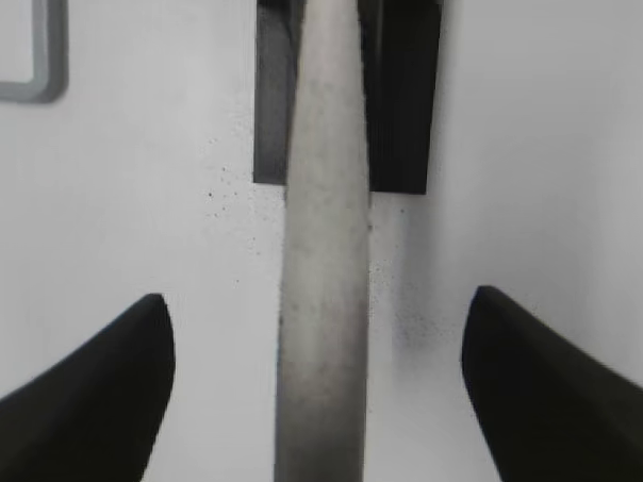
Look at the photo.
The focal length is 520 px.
[INFO] spatial distance the knife handle at (x=324, y=179) to point (x=352, y=279): 0.020 meters
[INFO] spatial distance point (x=101, y=334) to point (x=473, y=147): 0.182 meters
[INFO] spatial distance point (x=186, y=232) to point (x=636, y=303): 0.211 meters
[INFO] spatial distance point (x=506, y=334) to point (x=540, y=414): 0.016 meters
[INFO] point (x=186, y=232) depth (from camera): 0.248 meters
